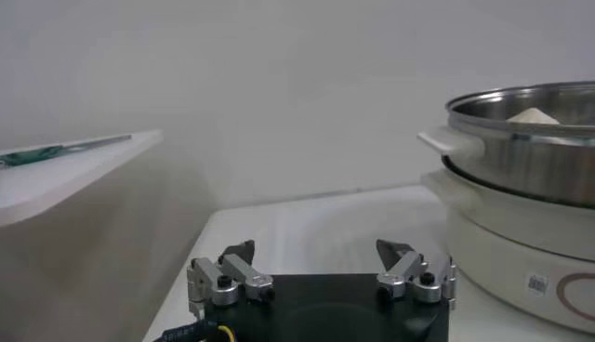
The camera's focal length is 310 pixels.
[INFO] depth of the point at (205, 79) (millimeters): 618
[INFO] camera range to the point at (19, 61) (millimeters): 592
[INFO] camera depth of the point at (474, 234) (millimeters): 366
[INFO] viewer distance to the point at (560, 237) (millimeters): 285
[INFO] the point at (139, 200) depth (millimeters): 703
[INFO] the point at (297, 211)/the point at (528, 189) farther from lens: point at (297, 211)
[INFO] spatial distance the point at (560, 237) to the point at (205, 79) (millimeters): 604
